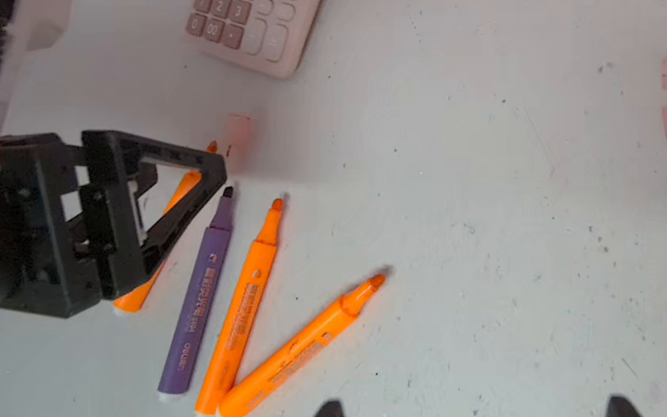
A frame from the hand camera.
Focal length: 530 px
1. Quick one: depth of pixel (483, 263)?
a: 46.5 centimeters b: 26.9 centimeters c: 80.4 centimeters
b
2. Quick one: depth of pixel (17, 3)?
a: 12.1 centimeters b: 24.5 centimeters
b
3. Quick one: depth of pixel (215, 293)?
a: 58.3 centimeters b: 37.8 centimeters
b
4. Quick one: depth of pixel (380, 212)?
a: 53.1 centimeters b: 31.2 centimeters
b
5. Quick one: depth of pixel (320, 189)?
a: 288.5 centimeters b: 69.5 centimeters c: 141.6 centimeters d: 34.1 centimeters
d
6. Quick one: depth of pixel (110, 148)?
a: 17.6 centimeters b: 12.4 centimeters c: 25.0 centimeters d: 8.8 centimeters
c
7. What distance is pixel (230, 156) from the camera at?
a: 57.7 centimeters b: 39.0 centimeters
b
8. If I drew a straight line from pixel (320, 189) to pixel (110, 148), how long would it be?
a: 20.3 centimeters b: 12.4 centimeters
b
